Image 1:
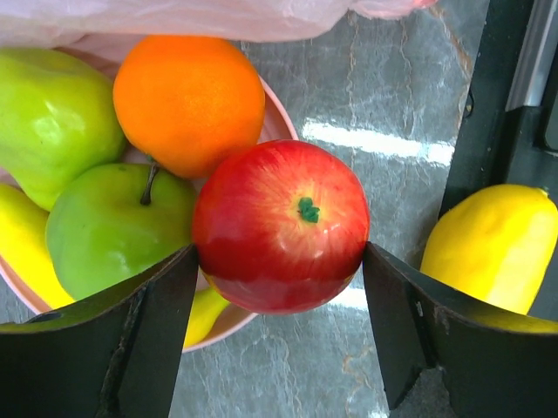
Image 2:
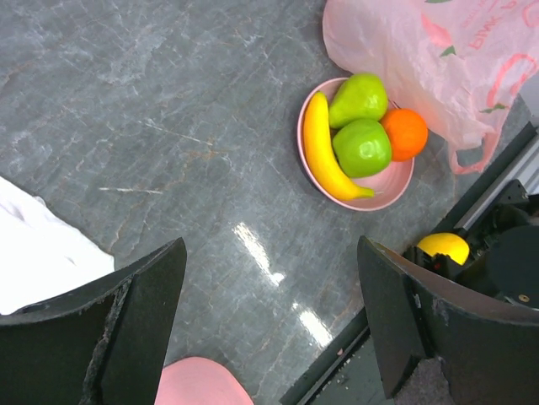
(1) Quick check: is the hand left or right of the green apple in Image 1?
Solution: Right
